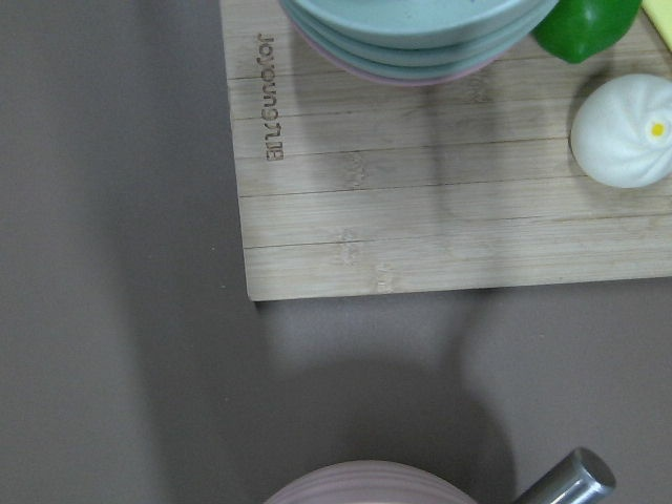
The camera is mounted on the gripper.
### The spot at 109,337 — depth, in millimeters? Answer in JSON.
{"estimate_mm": 320}

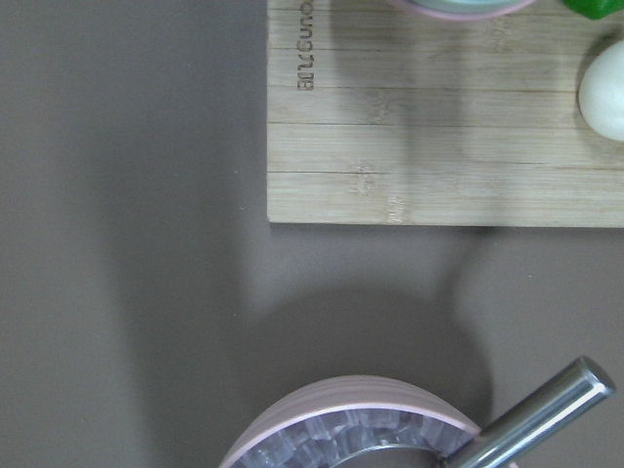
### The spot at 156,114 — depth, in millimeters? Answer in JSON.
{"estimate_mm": 302}

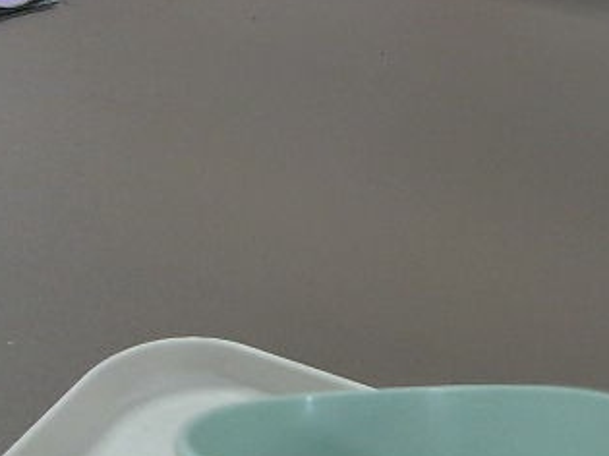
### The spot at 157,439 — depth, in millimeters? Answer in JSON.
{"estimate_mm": 260}

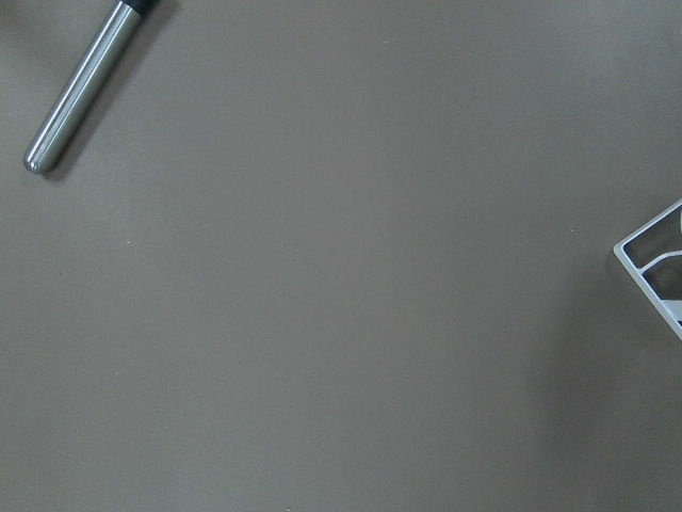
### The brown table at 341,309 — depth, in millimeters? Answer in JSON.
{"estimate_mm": 422}

